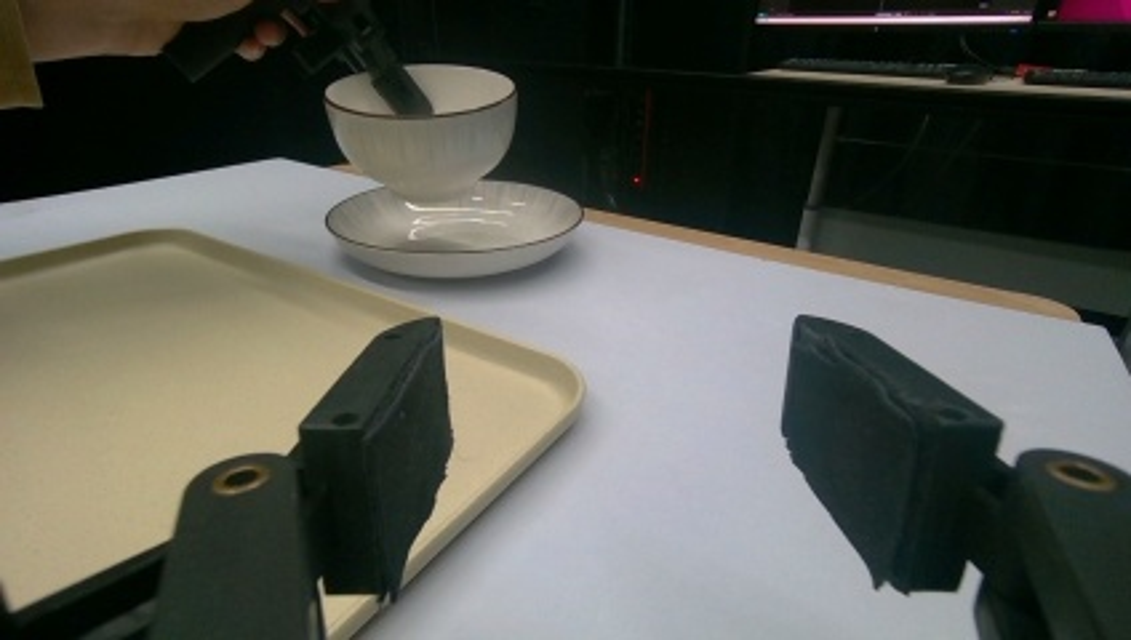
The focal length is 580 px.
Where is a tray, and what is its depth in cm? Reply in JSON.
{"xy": [177, 340], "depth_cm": 29.7}
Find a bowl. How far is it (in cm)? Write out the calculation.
Position in the image: (425, 153)
Endpoints: (334, 133), (510, 133)
Size in the image = 510 − 334 = 176 px
Actual size ≈ 10.7 cm
Distance = focal length × actual size / size in the image = 580 × 10.7 / 176 = 35.3 cm
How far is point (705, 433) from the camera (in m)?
0.244
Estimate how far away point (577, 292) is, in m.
0.371
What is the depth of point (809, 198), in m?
1.607
